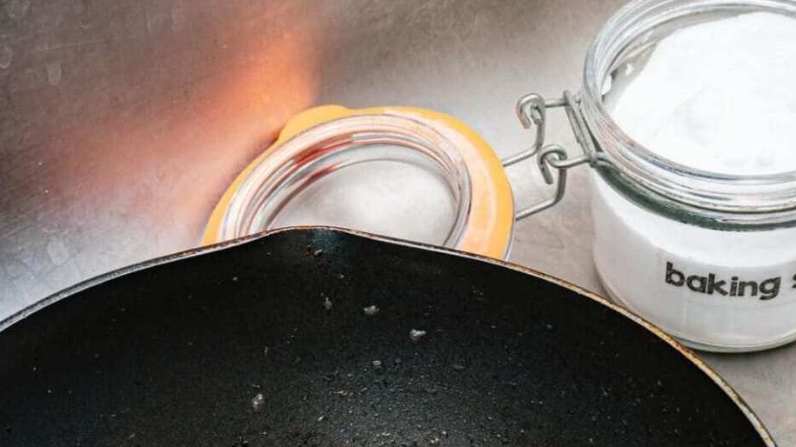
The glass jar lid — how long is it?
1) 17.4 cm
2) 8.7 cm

2

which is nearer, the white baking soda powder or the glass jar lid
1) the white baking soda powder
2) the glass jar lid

1

